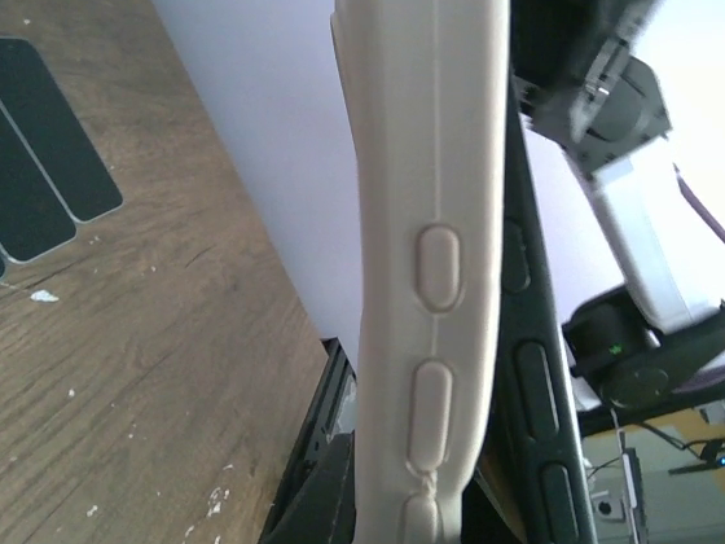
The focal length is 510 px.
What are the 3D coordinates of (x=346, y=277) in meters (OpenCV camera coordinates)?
(-0.026, 0.010, 0.833)

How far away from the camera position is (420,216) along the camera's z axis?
0.047m

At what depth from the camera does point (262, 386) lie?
590mm

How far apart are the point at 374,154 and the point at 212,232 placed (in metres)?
0.590

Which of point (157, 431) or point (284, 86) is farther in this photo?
point (284, 86)

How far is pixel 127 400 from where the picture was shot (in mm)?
395

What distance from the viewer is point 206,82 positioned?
75.4cm

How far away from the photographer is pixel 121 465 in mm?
367

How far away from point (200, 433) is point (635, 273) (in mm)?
390

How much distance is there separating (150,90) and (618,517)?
0.987 meters

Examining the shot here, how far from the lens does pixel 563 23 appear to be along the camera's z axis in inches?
8.11

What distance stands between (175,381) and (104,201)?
16.7cm

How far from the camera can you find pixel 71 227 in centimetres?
39.4

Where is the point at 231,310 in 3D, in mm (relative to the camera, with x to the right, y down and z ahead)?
(-149, 44, 584)

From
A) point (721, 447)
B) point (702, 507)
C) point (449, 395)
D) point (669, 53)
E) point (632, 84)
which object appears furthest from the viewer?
point (702, 507)

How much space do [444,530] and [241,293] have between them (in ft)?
1.909

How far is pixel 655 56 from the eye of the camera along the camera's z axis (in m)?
0.665

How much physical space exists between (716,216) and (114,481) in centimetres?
81.8

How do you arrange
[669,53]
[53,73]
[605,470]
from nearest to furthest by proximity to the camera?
[53,73] < [669,53] < [605,470]

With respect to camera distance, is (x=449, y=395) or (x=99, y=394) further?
(x=99, y=394)

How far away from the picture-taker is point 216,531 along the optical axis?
0.433m

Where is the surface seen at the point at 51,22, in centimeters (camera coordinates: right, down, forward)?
(-28.2, -22.6, 47.1)

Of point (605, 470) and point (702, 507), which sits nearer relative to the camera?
point (605, 470)
